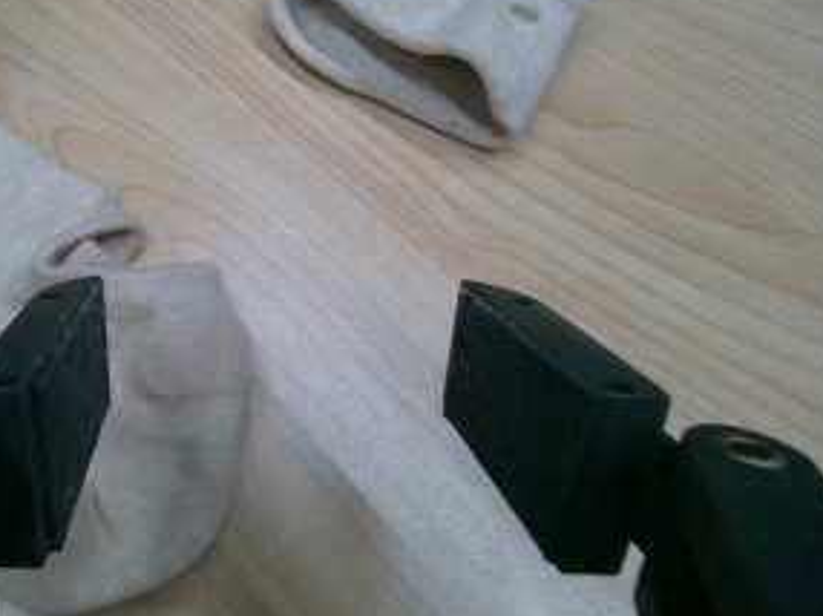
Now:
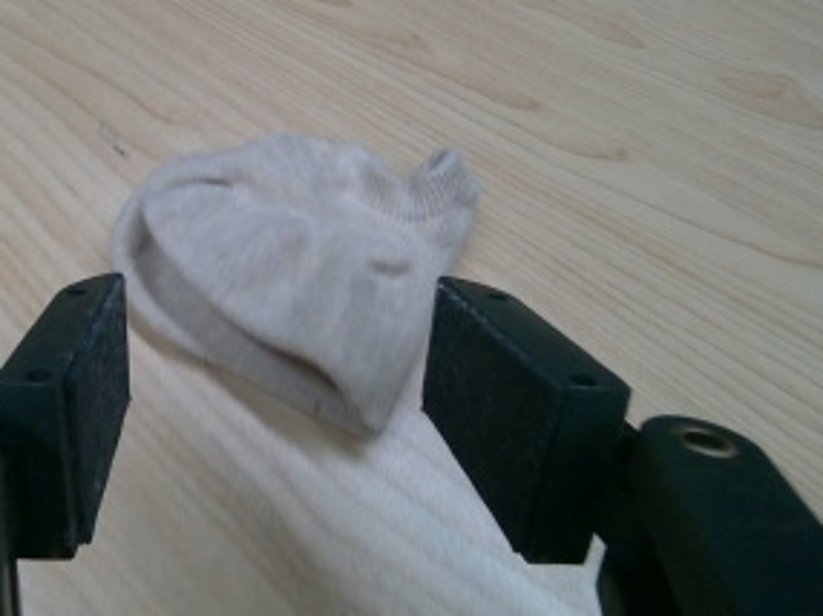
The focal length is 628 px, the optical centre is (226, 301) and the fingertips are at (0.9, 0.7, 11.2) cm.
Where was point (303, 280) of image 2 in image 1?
[447, 14]
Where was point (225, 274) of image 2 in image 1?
[381, 0]
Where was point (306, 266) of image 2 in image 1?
[449, 5]
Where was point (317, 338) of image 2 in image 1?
[469, 39]
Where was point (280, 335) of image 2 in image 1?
[434, 39]
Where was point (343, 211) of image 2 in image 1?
out of view
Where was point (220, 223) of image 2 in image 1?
out of view
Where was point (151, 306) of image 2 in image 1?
[304, 44]
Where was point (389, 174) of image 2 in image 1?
out of view
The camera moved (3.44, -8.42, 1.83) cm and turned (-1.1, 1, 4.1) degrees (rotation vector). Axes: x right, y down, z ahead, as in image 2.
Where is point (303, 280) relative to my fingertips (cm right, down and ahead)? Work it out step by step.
In image 1: (447, 14)
Lens distortion: small
Corrected for the turn = (447, 14) rotated by (1.1, -1, -4.1) degrees = (415, -14)
Disparity in y = -14 - 280 = -294 px
Pixels from centre = -14 - 301 = -315 px
Depth = (focal length * move down - pixels from centre * move ahead) / disparity = (628 * (-8.42) - (-315) * 1.83) / (-294) = (-5287.76 - (-576.45)) / (-294) = -4711.31 / (-294) = 16.0 cm
Right of the camera = (x - centre x) * depth / focal length = (303 - 226) * 16.0 / 628 = 2.0 cm
Down from the camera = (y - centre y) * depth / focal length = (280 - 301) * 16.0 / 628 = -0.5 cm
From the fingertips = (right, down, depth) - fingertips = (2.0, -0.5, 16.0) - (0.9, 0.7, 11.2) = (1.1, -1.2, 4.8) cm
Between the fingers? no
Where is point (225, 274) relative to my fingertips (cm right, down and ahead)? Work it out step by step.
In image 1: (381, 0)
Lens distortion: small
Corrected for the turn = (381, 0) rotated by (1.1, -1, -4.1) degrees = (348, -24)
Disparity in y = -24 - 274 = -298 px
Pixels from centre = -24 - 301 = -325 px
Depth = (focal length * move down - pixels from centre * move ahead) / disparity = (628 * (-8.42) - (-325) * 1.83) / (-298) = (-5287.76 - (-594.75)) / (-298) = -4693.01 / (-298) = 15.7 cm
Right of the camera = (x - centre x) * depth / focal length = (225 - 226) * 15.7 / 628 = 0.0 cm
Down from the camera = (y - centre y) * depth / focal length = (274 - 301) * 15.7 / 628 = -0.7 cm
From the fingertips = (right, down, depth) - fingertips = (0.0, -0.7, 15.7) - (0.9, 0.7, 11.2) = (-0.9, -1.4, 4.5) cm
Between the fingers? no
